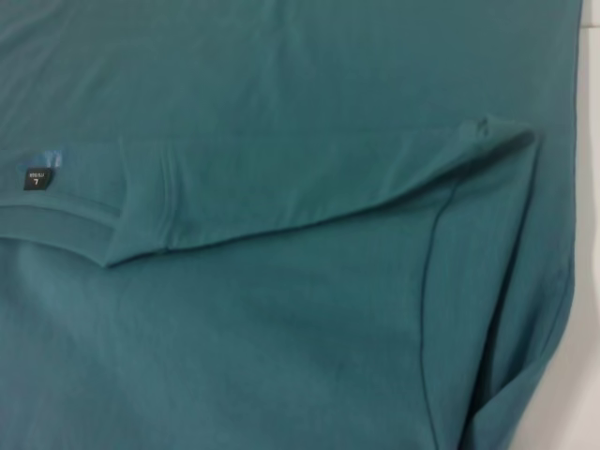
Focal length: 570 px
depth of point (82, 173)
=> Around 34.0 centimetres.
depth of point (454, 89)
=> Around 29.6 centimetres.
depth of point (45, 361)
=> Around 27.7 centimetres.
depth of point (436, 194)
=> Around 26.5 centimetres.
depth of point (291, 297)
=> Around 25.5 centimetres.
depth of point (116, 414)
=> Around 25.1 centimetres.
